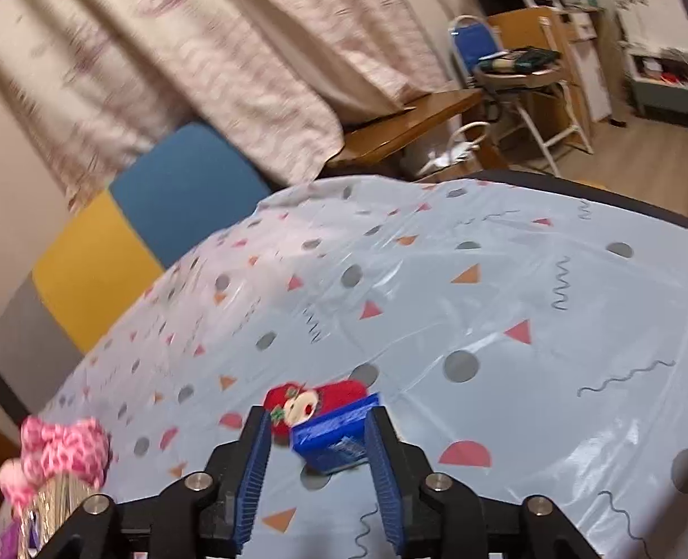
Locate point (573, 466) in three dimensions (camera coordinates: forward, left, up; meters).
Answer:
(0.162, -0.152, -0.112)

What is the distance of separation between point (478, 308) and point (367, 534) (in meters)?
0.222

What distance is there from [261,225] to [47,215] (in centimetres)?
92.5

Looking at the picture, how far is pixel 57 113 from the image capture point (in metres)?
0.740

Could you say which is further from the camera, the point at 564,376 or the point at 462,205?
the point at 462,205

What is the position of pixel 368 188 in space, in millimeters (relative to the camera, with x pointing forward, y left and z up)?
(666, -50, 180)

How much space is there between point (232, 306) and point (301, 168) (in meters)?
0.594

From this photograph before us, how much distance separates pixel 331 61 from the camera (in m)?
0.944

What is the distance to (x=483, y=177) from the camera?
1.695 feet

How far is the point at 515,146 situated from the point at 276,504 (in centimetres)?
191.1

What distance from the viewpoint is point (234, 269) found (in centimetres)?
56.1

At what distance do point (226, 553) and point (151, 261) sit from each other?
0.972 meters

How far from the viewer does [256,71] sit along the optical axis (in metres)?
0.930

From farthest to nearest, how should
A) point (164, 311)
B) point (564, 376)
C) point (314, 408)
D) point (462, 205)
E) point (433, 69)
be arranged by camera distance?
point (433, 69) > point (164, 311) > point (462, 205) > point (314, 408) > point (564, 376)

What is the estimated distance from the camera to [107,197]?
83.3 cm

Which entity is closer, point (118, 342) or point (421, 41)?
point (118, 342)

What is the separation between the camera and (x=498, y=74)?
122.0 cm

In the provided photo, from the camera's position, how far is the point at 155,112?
2.967 feet

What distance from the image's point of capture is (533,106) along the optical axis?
1480 millimetres

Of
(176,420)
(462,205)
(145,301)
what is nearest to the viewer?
(176,420)

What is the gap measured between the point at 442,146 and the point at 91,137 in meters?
1.110

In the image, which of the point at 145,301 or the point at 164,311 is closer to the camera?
the point at 164,311

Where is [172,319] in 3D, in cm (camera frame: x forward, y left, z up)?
(59.9, 32.5, -7.0)
